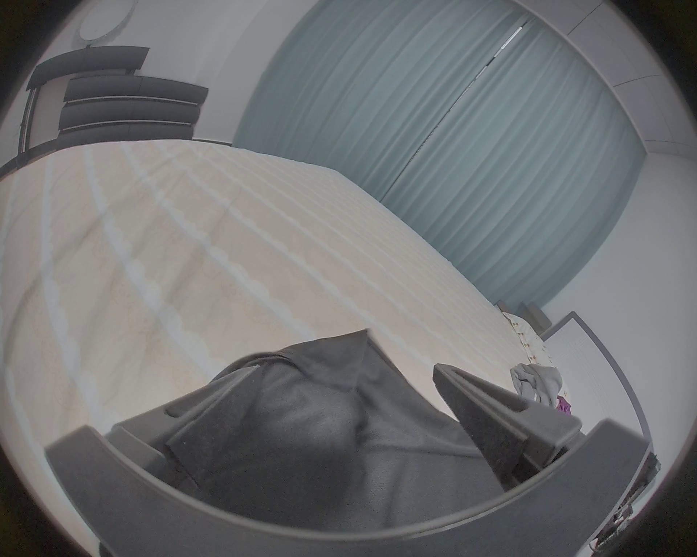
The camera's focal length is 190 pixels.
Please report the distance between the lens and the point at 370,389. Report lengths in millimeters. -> 150 mm from the camera.
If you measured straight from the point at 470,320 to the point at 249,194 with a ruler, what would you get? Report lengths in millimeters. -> Close to 635 mm.
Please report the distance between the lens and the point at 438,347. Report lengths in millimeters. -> It's about 279 mm away.
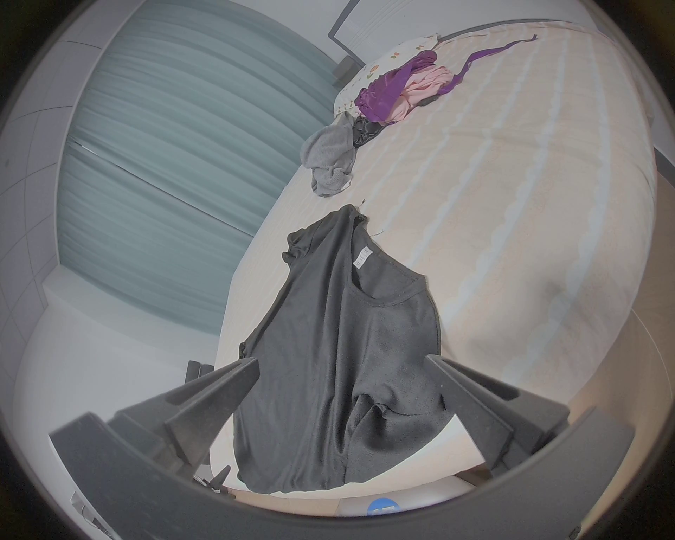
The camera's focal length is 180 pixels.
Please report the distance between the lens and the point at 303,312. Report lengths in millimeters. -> 327 mm from the camera.
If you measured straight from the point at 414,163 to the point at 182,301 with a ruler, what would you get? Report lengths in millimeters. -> Close to 2564 mm.
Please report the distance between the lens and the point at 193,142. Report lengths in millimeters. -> It's about 1023 mm away.
